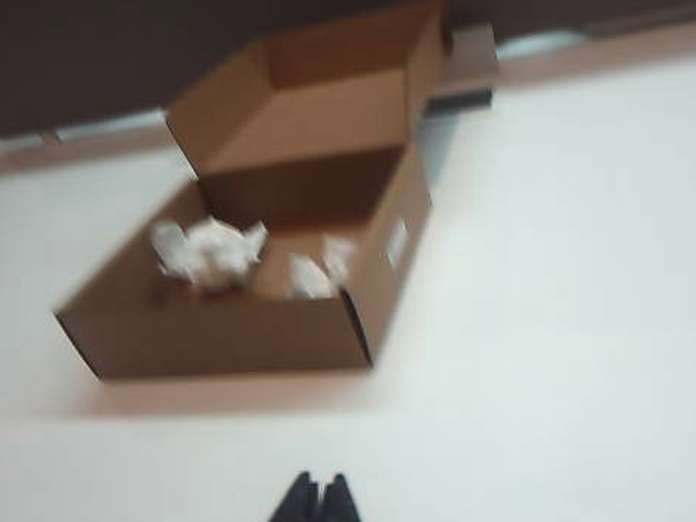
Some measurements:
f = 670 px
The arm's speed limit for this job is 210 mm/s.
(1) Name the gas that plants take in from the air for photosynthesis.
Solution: Carbon dioxide
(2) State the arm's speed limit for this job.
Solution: 210 mm/s
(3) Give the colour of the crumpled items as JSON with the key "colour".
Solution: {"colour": "white"}
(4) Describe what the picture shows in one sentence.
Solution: An open brown cardboard box with crumpled white pieces inside sits on a white surface, with dark gripper tips at the bottom of the view.
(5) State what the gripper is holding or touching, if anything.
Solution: The gripper isn't holding or touching anything.
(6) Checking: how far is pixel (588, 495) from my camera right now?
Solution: 291 millimetres
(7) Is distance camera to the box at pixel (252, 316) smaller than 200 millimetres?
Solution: no
